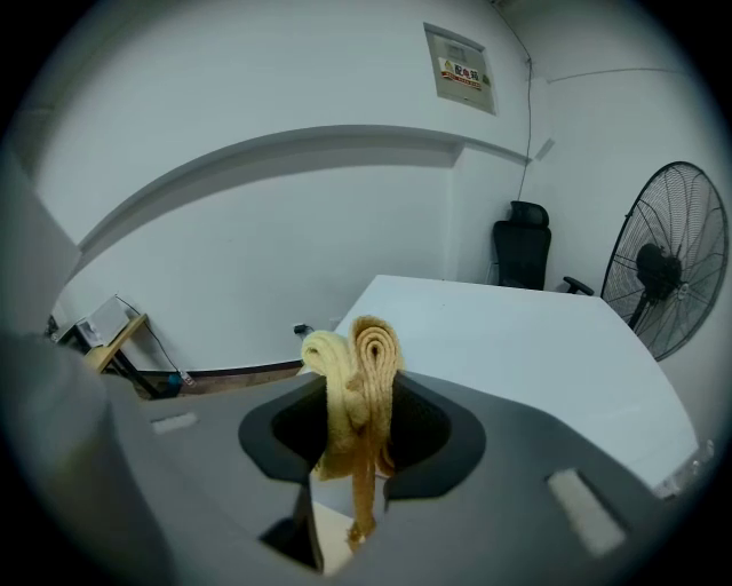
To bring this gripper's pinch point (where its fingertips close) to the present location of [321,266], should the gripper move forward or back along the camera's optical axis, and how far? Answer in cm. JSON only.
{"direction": "forward", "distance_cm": 90.2}

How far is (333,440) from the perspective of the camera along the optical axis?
2.95 inches

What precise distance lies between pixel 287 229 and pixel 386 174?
61.6cm

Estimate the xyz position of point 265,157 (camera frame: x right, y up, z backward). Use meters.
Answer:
(-0.503, 0.663, -0.679)

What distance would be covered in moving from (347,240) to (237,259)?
25.93 inches

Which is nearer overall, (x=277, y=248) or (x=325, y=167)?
(x=325, y=167)

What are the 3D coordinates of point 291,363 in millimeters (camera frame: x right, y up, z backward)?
(-610, -611, -1291)

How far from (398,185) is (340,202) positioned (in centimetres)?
34.2

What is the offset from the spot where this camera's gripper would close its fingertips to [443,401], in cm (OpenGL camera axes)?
(3.9, 0.7, 4.6)

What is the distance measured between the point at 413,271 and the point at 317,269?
631 mm

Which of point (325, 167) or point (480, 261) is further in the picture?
point (480, 261)

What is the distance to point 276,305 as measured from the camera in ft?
3.462

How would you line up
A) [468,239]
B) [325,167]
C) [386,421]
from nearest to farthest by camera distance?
[386,421] < [325,167] < [468,239]

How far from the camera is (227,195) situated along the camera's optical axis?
708mm

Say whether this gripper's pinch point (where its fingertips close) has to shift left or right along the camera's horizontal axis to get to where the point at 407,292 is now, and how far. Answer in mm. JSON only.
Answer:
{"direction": "right", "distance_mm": 73}

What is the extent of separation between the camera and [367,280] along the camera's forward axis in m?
1.114

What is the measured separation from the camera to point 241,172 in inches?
26.74

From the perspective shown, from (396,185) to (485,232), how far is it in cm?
67.9

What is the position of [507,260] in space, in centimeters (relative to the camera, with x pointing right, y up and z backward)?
(95.4, 19.1, -97.2)

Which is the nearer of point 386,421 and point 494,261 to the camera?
point 386,421

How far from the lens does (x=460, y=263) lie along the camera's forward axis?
42.91 inches

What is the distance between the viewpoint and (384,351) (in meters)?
0.088

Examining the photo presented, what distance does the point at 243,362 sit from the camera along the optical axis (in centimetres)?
121.3

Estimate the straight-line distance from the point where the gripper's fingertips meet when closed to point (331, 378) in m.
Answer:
0.027

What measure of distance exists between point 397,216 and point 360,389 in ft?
3.358

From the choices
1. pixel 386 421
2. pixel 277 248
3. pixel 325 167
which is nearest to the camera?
pixel 386 421

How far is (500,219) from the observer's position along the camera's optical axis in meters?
0.971
